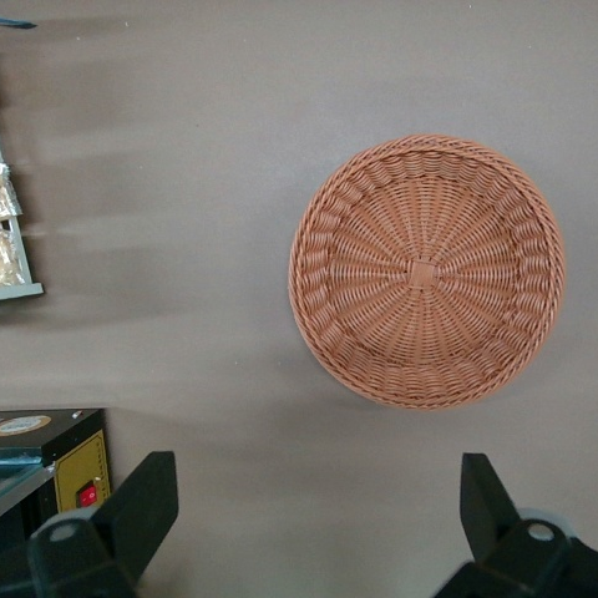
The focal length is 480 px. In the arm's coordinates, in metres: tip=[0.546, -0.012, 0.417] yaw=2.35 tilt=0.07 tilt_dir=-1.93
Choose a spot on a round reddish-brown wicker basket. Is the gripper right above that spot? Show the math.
Round reddish-brown wicker basket: at (427, 267)
Going straight down, the gripper lands at: (357, 316)
Gap right in the image: about 0.082 m
Gap up in the image: about 0.056 m
Image right, in the arm's axes = (cos(yaw), sin(yaw)) = (cos(2.35), sin(2.35)) = (-0.703, 0.711)
Image up, in the arm's axes = (-sin(yaw), cos(yaw)) = (-0.711, -0.703)
Move = gap right * image right + gap up * image up = 0.082 * (-0.703, 0.711) + 0.056 * (-0.711, -0.703) = (-0.097, 0.019) m
Goal = tip + move = (0.546, -0.012) + (-0.097, 0.019) = (0.449, 0.007) m
Length of the move = sqrt((-0.097)^2 + 0.019^2) = 0.099 m
Lined up (within 0.02 m)? 0.099 >= 0.02, so no
